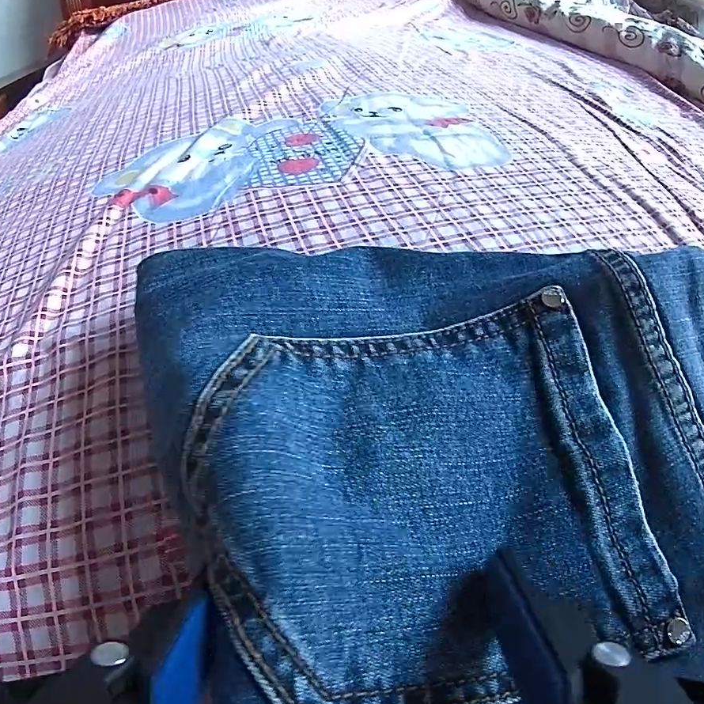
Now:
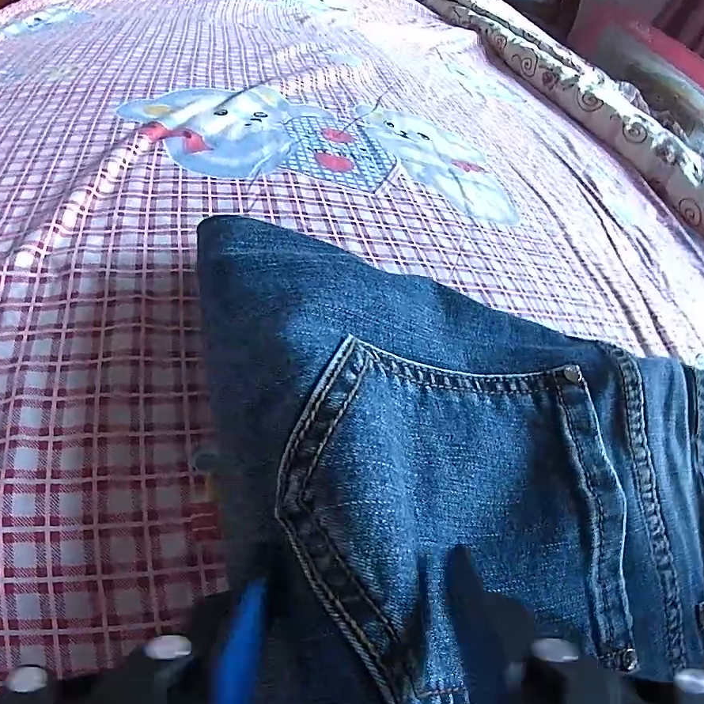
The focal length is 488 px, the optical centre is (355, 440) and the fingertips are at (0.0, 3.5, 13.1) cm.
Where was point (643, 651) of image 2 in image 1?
[703, 616]
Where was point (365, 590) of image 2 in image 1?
[247, 585]
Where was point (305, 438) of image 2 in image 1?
[194, 443]
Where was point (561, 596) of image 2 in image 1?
[553, 569]
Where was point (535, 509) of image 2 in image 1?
[513, 469]
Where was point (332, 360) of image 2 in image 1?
[224, 363]
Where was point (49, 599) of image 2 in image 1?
[56, 630]
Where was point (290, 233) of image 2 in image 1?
[214, 251]
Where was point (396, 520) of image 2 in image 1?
[282, 506]
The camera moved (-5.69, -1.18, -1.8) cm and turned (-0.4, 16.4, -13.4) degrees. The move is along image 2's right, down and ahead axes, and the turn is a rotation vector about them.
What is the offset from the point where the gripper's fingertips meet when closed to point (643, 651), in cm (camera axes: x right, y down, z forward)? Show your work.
Same point in image 1: (703, 616)
Lens distortion: too large to triangulate
Depth by eye: about 14.4 cm
Right of the camera: about 10.6 cm
Down from the camera: about 7.8 cm
From the fingertips = (right, down, depth) - fingertips = (10.6, 7.8, 14.4) - (0.0, 3.5, 13.1) = (10.6, 4.3, 1.3) cm
Would the fingertips close on that exact spot? no
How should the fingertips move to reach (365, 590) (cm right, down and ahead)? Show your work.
Same point in image 1: (247, 585)
Lens distortion: small
With the camera's turn undone = (247, 585) rotated by (0.4, -16.4, 13.4) degrees = (51, 549)
Shift in x = 51 - 365 = -314 px
Pixels from centre = 51 - 355 = -304 px
Depth = (focal length * move right - pixels from centre * move ahead) / shift = (488 * (-5.69) - (-304) * (-1.8)) / (-314) = (-2776.72 - 547.2) / (-314) = -3323.92 / (-314) = 10.6 cm
Right of the camera = (x - centre x) * depth / focal length = (365 - 355) * 10.6 / 488 = 0.2 cm
Down from the camera = (y - centre y) * depth / focal length = (590 - 440) * 10.6 / 488 = 3.3 cm
From the fingertips = (right, down, depth) - fingertips = (0.2, 3.3, 10.6) - (0.0, 3.5, 13.1) = (0.2, -0.2, -2.5) cm
Would the fingertips close on that exact spot? yes
